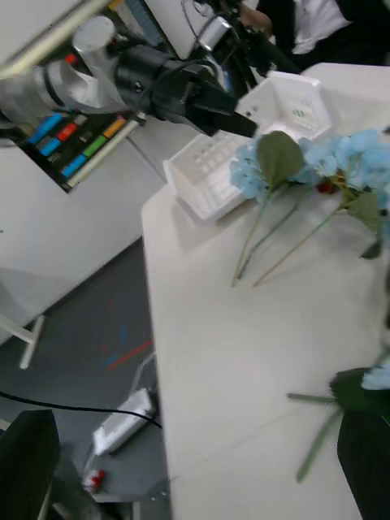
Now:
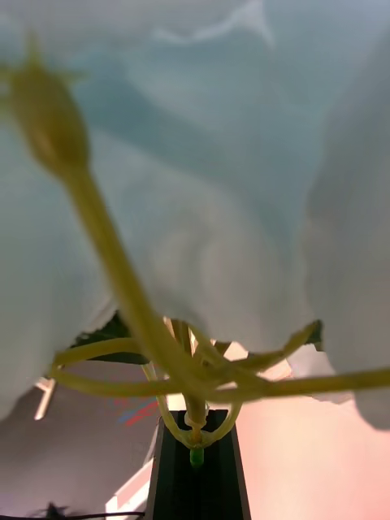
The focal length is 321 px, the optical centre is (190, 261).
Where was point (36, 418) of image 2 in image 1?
[22, 367]
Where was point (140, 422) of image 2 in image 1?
[124, 364]
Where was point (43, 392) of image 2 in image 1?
[26, 343]
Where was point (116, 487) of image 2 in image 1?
[102, 420]
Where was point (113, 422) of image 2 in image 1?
[97, 365]
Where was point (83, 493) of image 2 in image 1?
[71, 428]
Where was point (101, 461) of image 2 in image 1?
[88, 400]
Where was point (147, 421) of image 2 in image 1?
[130, 362]
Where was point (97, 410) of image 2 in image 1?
[81, 357]
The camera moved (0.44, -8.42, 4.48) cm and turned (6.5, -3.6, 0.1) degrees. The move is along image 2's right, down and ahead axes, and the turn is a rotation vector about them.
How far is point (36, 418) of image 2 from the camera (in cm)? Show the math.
Match in image 1: (22, 367)
Lens distortion: small
Without the rotation = (22, 367) rotated by (-6.5, 3.6, -0.1) degrees = (40, 405)
Shift in y = 405 - 418 = -13 px
Pixels from centre = 405 - 261 = 144 px
Depth = (focal length * move down - pixels from centre * move ahead) / shift = (321 * (-8.42) - 144 * 4.48) / (-13) = (-2702.82 - 645.12) / (-13) = -3347.94 / (-13) = 257.5 cm
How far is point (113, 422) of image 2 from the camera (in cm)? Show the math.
Match in image 1: (97, 365)
Lens distortion: small
Without the rotation = (97, 365) rotated by (-6.5, 3.6, -0.1) degrees = (115, 405)
Shift in y = 405 - 422 = -17 px
Pixels from centre = 405 - 261 = 144 px
Depth = (focal length * move down - pixels from centre * move ahead) / shift = (321 * (-8.42) - 144 * 4.48) / (-17) = (-2702.82 - 645.12) / (-17) = -3347.94 / (-17) = 196.9 cm
